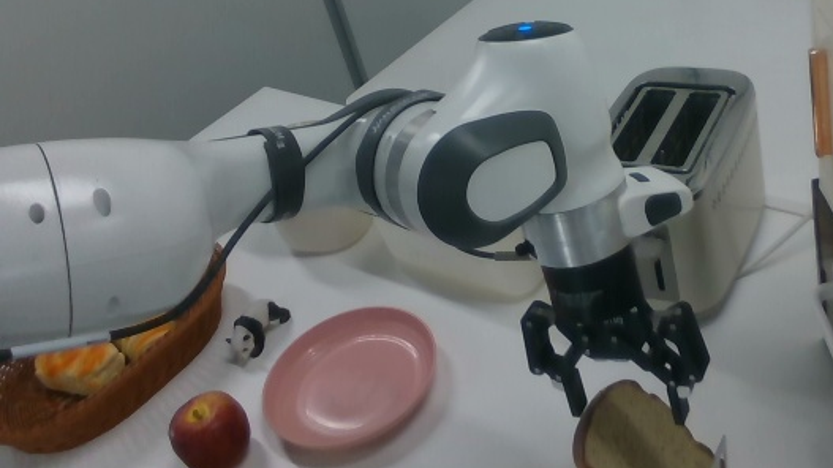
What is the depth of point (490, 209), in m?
0.628
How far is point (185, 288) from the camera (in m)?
0.530
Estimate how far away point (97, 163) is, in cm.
50.5
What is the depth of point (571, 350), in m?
0.781
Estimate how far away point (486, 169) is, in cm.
62.0
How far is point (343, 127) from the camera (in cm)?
70.2
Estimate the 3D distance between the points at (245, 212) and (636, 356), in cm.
32.2
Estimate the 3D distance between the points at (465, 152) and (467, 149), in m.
0.002
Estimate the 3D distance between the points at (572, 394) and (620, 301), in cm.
12.8
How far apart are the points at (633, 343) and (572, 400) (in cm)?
9.5
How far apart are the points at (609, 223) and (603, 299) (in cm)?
6.4
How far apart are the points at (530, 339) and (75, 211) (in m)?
0.418
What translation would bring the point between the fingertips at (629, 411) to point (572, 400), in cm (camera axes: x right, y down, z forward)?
-4.8, -0.8, 0.6
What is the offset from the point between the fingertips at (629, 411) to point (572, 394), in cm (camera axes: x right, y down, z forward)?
-4.8, -1.3, 0.5
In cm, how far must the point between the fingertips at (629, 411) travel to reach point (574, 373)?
5.5
